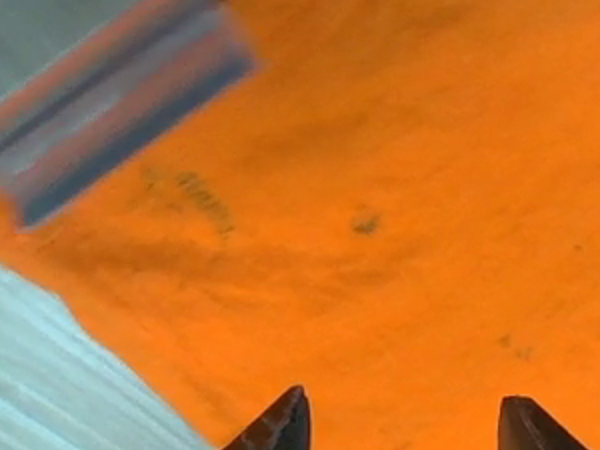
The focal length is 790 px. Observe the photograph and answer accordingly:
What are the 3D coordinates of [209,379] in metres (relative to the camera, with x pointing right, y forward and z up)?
(-0.027, 0.238, -0.046)

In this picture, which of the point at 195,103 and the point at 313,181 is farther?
the point at 313,181

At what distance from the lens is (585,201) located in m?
0.246

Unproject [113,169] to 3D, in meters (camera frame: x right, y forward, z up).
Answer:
(-0.044, 0.199, 0.013)

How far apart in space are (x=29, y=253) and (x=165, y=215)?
3.4 centimetres

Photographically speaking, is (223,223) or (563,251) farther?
(563,251)

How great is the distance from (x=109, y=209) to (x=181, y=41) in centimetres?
4.5

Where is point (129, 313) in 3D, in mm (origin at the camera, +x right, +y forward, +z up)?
(-46, 220, -24)

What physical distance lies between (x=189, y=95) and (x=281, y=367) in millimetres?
89

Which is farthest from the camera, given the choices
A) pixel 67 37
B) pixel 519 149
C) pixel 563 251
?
pixel 563 251

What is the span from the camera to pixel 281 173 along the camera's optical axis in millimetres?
215

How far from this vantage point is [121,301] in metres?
0.219

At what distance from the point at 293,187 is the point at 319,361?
0.061 metres

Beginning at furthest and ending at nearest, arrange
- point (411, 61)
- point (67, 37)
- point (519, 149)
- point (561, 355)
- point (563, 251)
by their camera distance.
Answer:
point (561, 355)
point (563, 251)
point (519, 149)
point (411, 61)
point (67, 37)

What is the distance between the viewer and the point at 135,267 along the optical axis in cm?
21.5

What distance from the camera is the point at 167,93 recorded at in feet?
0.646

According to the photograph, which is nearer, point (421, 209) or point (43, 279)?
point (43, 279)

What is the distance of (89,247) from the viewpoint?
209 millimetres

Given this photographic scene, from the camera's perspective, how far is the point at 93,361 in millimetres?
227

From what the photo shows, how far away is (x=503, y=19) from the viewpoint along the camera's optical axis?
21.1 centimetres

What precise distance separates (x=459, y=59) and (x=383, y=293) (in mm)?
73

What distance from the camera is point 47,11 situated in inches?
7.25

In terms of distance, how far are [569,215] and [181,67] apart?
0.129 metres
